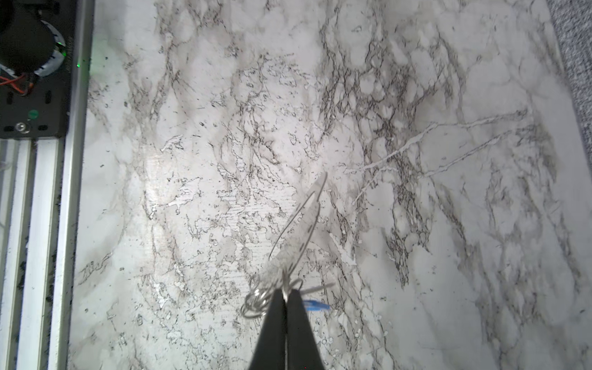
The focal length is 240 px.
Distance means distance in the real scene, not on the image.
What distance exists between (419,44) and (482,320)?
0.366 meters

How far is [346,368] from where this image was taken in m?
0.296

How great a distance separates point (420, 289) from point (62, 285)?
1.372 ft

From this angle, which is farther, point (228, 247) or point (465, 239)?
point (465, 239)

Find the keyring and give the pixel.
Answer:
(302, 231)

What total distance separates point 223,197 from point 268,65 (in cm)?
17.8

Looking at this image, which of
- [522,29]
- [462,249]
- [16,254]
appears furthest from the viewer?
[522,29]

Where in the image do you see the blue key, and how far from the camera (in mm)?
(315,305), 297 mm

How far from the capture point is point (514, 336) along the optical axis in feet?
1.083

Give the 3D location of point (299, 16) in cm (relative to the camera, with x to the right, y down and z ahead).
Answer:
(0.4, -23.1, 33.2)

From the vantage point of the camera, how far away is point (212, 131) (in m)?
0.298

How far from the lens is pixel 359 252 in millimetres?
311

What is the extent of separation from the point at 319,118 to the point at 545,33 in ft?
1.355

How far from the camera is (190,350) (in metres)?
0.273

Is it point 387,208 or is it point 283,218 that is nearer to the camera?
point 283,218

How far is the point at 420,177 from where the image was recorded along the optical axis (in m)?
0.333

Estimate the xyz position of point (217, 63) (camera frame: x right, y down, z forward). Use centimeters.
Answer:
(-10.6, -15.4, 30.8)

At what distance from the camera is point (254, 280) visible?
0.950 feet

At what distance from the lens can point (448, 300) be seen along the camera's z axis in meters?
0.322
